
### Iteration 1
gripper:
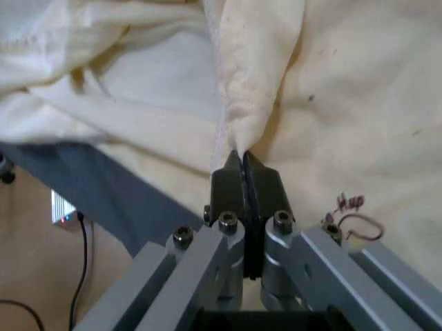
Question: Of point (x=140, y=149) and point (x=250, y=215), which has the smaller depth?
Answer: Point (x=250, y=215).

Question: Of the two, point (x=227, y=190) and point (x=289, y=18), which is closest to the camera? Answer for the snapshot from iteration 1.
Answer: Point (x=227, y=190).

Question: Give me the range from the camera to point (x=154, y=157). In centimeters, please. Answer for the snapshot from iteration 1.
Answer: 18.8 centimetres.


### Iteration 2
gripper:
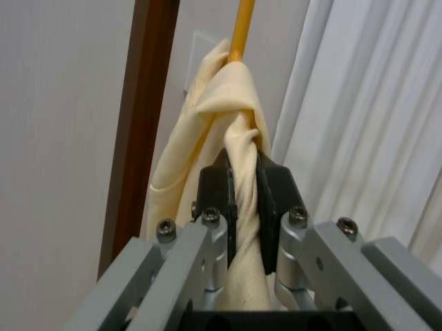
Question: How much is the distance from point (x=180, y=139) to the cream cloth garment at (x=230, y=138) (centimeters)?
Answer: 3.7 centimetres.


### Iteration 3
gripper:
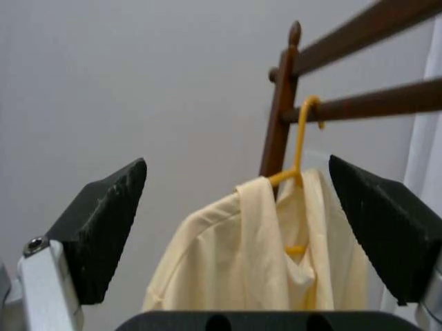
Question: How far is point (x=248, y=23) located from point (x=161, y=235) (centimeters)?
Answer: 44.9 centimetres.

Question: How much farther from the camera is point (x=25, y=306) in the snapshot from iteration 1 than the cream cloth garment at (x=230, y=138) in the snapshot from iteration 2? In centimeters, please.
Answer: 64.8 centimetres.

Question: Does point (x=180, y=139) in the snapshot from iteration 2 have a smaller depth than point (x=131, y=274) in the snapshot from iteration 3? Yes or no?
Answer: Yes.

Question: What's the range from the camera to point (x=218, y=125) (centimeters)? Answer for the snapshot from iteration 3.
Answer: 56.4 centimetres.

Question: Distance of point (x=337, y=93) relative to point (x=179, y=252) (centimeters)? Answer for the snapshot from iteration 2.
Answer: 55.0 centimetres.

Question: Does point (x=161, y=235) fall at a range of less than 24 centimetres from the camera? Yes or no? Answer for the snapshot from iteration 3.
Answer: No.

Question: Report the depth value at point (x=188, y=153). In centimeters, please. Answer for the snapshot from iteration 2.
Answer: 14.7 centimetres.

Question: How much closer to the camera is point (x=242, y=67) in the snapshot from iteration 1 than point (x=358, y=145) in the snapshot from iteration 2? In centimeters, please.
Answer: 37.6 centimetres.

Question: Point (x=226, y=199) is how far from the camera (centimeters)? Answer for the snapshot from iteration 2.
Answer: 9.8 centimetres.

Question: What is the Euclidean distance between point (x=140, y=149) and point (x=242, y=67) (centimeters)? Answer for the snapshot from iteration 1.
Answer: 10.0 centimetres.

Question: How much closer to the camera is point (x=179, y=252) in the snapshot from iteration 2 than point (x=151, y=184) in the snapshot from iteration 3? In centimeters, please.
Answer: 48.8 centimetres.

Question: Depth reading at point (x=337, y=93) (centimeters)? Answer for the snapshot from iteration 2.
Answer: 51.9 centimetres.

